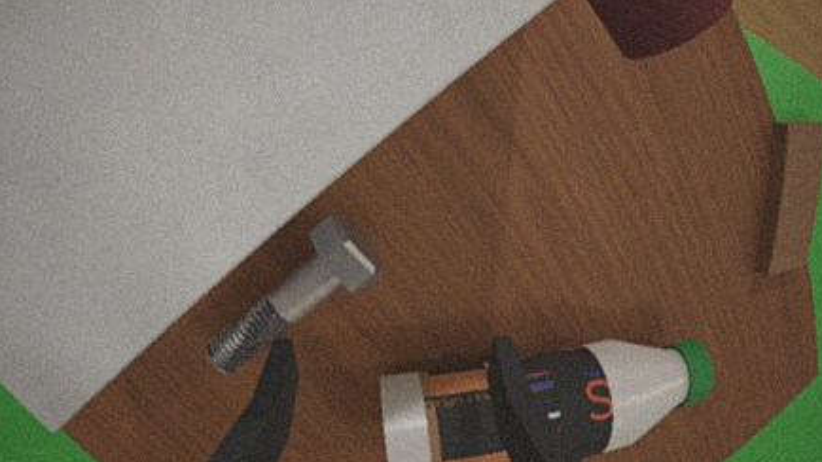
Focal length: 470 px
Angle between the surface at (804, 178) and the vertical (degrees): 90
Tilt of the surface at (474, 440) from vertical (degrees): 61
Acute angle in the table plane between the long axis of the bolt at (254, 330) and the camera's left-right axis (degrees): 40
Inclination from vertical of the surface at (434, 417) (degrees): 36
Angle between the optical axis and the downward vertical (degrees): 21
